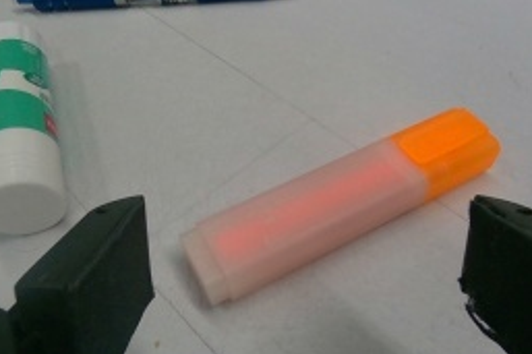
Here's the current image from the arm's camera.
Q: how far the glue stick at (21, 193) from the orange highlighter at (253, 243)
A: 73 mm
